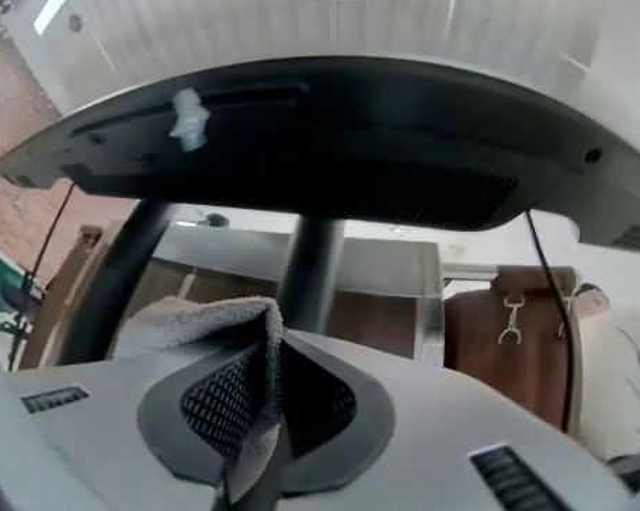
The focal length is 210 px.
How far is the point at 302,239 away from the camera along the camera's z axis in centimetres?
20.6

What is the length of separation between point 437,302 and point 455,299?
0.04 metres

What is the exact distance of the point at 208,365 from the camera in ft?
0.23

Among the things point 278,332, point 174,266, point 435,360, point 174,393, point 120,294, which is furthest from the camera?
point 174,266

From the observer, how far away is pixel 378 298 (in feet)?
0.92

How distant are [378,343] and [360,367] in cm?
19.6

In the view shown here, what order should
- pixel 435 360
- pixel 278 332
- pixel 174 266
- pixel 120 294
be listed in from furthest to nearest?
pixel 174 266, pixel 435 360, pixel 120 294, pixel 278 332

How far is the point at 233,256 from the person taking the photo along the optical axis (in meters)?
0.35

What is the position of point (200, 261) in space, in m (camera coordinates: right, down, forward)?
(-0.220, 0.017, 0.352)

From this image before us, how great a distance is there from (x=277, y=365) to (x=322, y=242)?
4.90 inches

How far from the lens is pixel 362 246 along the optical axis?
1.026 feet

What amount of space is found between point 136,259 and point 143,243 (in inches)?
0.84

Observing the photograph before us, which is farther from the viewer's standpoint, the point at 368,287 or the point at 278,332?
the point at 368,287

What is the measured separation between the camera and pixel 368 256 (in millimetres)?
306

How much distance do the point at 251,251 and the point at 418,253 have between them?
0.877 ft

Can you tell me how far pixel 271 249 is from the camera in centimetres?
35.5

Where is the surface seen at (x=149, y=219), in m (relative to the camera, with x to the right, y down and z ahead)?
(-0.211, -0.039, 0.207)

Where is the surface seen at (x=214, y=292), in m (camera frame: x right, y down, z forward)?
(-0.176, 0.068, 0.329)

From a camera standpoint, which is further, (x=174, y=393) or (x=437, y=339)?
(x=437, y=339)

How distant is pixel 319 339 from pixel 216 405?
55 mm

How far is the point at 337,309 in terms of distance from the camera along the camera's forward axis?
10.92 inches

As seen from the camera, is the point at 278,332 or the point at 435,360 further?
the point at 435,360

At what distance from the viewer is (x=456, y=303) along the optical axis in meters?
0.30
